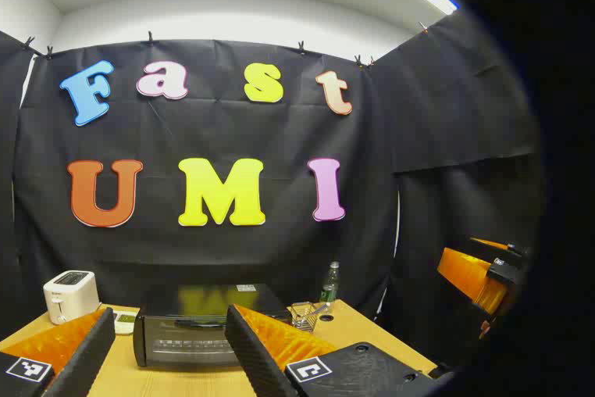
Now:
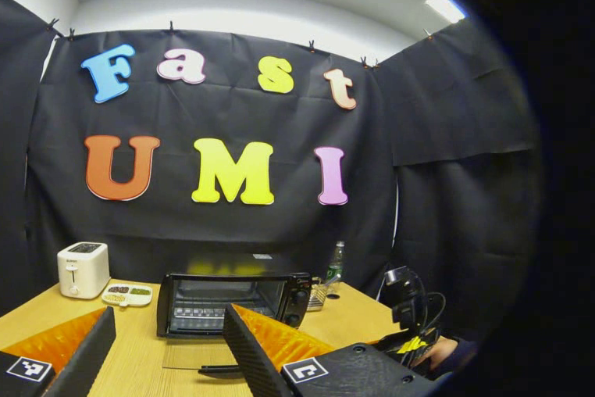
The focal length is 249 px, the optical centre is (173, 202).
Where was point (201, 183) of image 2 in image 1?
[187, 206]
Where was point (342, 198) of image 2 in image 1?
[339, 213]
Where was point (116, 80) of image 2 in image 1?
[96, 101]
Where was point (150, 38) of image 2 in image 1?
[129, 52]
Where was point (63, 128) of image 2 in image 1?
[46, 154]
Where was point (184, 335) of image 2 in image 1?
[165, 366]
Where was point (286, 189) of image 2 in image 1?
[279, 207]
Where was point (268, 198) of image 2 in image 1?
[259, 218]
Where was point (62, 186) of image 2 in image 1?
[48, 214]
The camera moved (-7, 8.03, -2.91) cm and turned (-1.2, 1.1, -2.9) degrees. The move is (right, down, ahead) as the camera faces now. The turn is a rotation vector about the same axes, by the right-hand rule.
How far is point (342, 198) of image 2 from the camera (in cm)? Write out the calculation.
Match in image 1: (339, 213)
Lens distortion: too large to triangulate
Depth by eye: about 87.5 cm
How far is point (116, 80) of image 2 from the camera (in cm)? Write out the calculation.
Match in image 1: (96, 101)
Lens distortion: too large to triangulate
Depth by eye: about 95.8 cm
